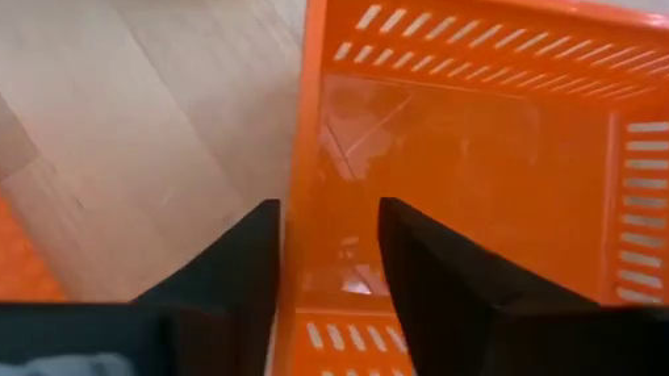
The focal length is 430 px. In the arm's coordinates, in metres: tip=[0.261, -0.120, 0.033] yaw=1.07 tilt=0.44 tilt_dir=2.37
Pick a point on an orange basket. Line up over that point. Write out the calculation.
Orange basket: at (502, 101)
Going straight down, the gripper lands at: (304, 204)
Gap right in the picture ≈ 0.071 m
Gap up in the picture ≈ 0.035 m
Picture right, in the arm's axes = (cos(yaw), sin(yaw)) = (cos(1.07), sin(1.07)) = (0.480, 0.877)
Picture up, in the arm's axes = (-sin(yaw), cos(yaw)) = (-0.877, 0.480)
Move = gap right * picture right + gap up * picture up = 0.071 * (0.480, 0.877) + 0.035 * (-0.877, 0.480) = (0.003, 0.079) m
Goal = tip + move = (0.261, -0.120) + (0.003, 0.079) = (0.264, -0.041) m
Length of the move = sqrt(0.003^2 + 0.079^2) = 0.079 m
Already lined up (within 0.02 m)? 0.079 >= 0.02, so no
